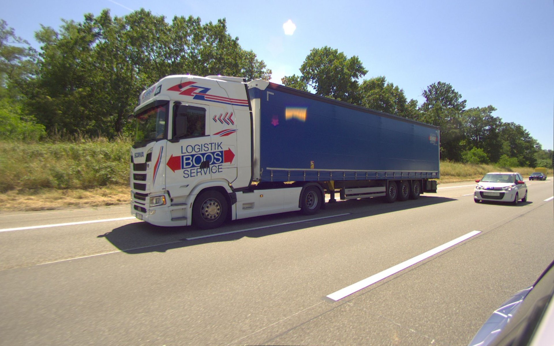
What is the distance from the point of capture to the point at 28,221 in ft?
26.8

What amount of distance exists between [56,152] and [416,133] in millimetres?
18092

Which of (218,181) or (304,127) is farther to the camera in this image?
(304,127)

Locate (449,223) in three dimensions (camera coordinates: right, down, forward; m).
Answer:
(4.88, 1.42, 7.93)

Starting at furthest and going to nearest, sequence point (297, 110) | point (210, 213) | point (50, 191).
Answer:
point (50, 191) → point (297, 110) → point (210, 213)

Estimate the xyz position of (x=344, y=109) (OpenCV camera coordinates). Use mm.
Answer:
(2674, -2170, 10771)

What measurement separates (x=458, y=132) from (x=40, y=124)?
2549 inches

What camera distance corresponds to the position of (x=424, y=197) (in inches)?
599

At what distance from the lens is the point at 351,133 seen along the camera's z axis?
435 inches

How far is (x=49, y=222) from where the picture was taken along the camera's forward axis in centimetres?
812

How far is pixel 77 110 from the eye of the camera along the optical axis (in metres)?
23.8

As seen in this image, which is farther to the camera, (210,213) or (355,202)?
(355,202)

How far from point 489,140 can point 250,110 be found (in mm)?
89839

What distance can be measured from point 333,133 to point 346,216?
2991 millimetres

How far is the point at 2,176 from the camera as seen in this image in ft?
37.4

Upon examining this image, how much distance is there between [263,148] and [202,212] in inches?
94.9

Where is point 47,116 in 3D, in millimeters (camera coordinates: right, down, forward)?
(-18042, -4088, 22867)

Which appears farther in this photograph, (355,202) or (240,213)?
(355,202)

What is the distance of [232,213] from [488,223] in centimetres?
715

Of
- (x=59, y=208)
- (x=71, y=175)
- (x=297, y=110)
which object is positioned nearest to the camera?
(x=297, y=110)

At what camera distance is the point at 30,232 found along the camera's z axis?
679 cm

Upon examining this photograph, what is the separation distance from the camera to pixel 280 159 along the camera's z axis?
865 cm

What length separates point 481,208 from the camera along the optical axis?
11.1 metres
